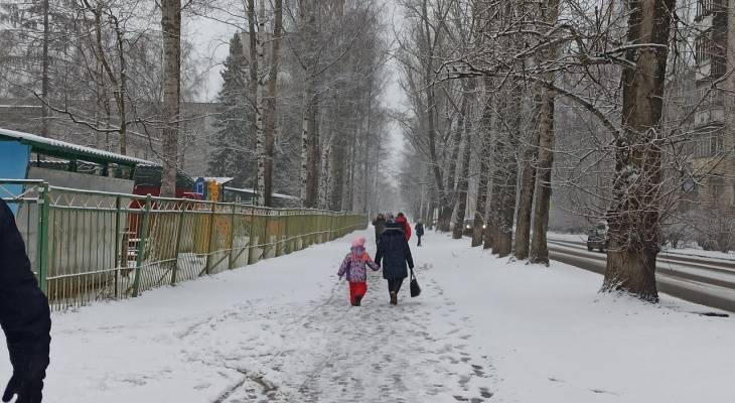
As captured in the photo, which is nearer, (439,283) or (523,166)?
(439,283)

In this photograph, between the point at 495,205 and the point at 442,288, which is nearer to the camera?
the point at 442,288

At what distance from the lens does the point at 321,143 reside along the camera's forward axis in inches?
1661

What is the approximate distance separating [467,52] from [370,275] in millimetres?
8381

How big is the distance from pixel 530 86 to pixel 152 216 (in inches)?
288

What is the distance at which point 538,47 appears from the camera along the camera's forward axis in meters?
8.12

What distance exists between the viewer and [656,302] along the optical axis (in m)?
8.78

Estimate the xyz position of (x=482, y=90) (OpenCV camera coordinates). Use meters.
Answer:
(3.00, -2.90, 15.41)

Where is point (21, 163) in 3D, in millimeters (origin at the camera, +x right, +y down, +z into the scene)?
(-6531, -713, 11172)

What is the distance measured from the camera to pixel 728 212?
29219mm

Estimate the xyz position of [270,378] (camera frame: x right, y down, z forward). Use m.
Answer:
(-0.92, 1.68, 5.62)

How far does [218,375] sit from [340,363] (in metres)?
1.30

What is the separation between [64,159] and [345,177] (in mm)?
40532

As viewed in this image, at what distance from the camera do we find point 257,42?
798 inches

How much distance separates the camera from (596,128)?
37.8 ft

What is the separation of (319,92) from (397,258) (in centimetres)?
1694

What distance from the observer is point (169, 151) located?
13.3 metres

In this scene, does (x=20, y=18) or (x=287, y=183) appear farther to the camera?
(x=287, y=183)

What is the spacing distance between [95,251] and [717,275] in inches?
690

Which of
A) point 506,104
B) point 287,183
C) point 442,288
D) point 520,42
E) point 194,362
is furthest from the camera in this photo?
point 287,183

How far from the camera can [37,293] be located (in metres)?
2.03

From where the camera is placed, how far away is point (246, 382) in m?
5.46

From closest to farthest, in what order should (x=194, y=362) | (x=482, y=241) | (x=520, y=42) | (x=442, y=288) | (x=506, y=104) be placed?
1. (x=194, y=362)
2. (x=520, y=42)
3. (x=442, y=288)
4. (x=506, y=104)
5. (x=482, y=241)
